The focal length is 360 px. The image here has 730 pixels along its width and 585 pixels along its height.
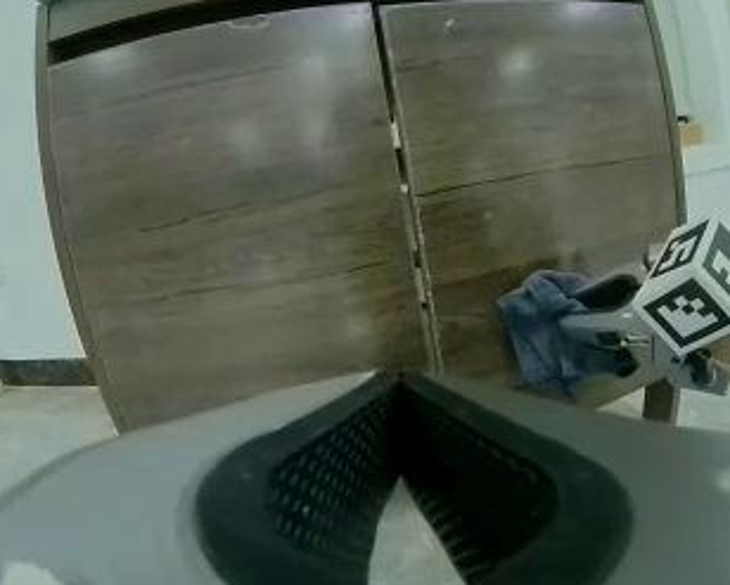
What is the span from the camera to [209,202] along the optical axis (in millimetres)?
323

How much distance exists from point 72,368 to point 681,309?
131.1cm

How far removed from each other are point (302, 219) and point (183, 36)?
0.723 feet

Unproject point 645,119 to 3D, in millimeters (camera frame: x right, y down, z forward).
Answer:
(352, -197, 331)

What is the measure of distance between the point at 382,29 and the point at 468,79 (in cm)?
10.2

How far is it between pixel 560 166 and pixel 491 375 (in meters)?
0.251

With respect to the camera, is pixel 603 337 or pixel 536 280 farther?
pixel 536 280

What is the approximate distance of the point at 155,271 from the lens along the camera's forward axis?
0.338 m

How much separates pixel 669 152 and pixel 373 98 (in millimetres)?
394

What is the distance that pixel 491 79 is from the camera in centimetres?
30.8

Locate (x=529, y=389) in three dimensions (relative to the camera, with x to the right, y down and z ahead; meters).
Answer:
(0.194, 0.124, 0.412)

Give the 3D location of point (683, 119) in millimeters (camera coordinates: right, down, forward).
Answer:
(1306, -628, 1011)

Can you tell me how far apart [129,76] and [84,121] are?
67 mm

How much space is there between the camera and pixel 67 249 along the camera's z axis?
320mm

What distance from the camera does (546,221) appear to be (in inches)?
14.09

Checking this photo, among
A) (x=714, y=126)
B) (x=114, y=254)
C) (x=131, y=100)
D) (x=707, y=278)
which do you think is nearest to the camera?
(x=707, y=278)

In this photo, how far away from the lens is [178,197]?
0.319 m

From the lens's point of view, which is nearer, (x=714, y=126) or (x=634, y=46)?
(x=634, y=46)

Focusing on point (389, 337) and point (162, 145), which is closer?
point (162, 145)

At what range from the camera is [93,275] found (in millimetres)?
332

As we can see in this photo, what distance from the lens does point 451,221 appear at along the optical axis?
1.148ft

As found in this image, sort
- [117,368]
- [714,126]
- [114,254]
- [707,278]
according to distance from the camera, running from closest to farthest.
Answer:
[707,278], [114,254], [117,368], [714,126]

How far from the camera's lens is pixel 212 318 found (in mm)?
358
